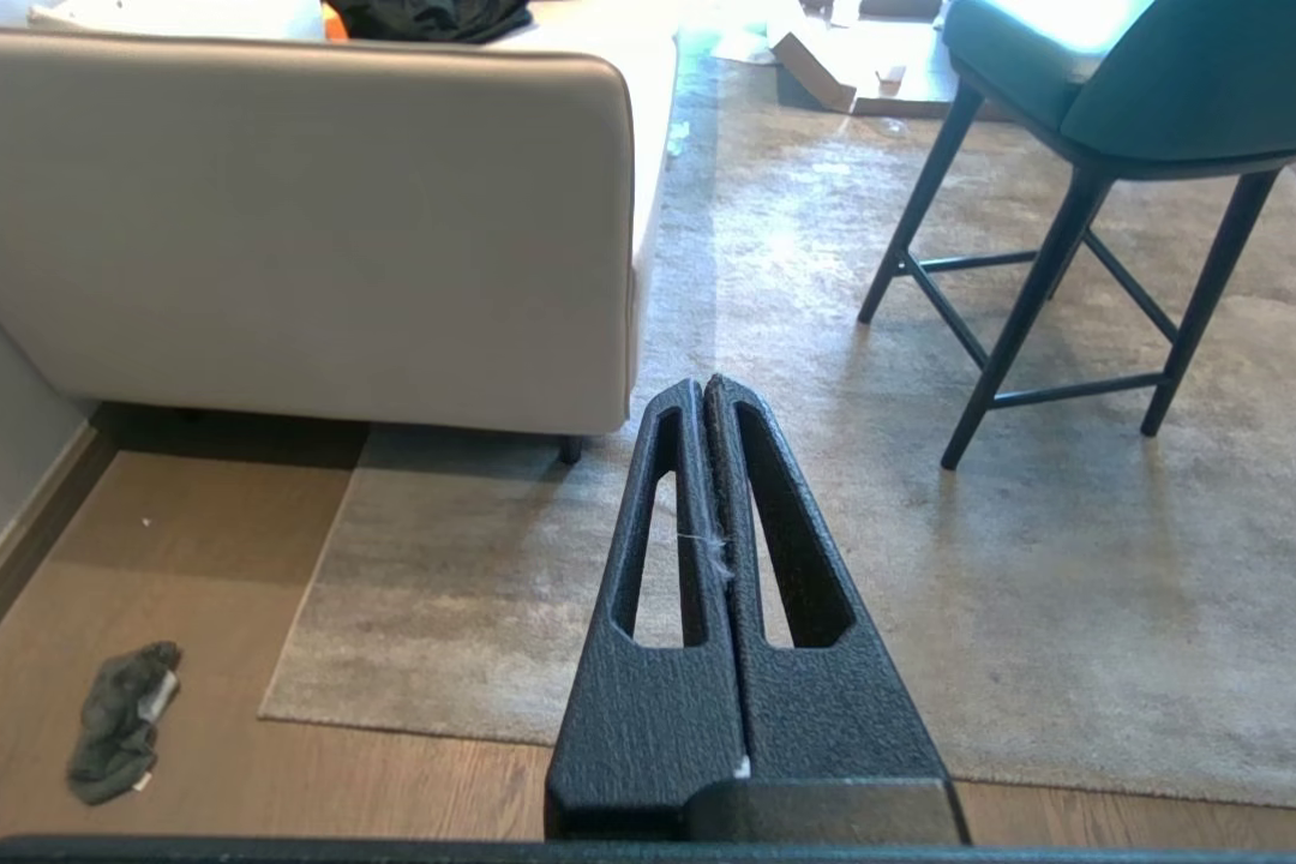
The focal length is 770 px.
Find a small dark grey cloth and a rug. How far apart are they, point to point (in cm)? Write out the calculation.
Small dark grey cloth: pixel (114, 751), depth ≈ 93.8 cm
Rug: pixel (1133, 589), depth ≈ 112.9 cm
Gap in the image plane ≈ 137.6 cm
Depth gap = 112.9 - 93.8 = 19.1 cm
Distance = sqrt(gap in the image plane^2 + depth gap^2) = sqrt(137.6^2 + 19.1^2) = 138.9 cm
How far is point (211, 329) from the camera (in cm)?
100.1
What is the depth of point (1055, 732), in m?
0.992
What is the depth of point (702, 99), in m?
2.025
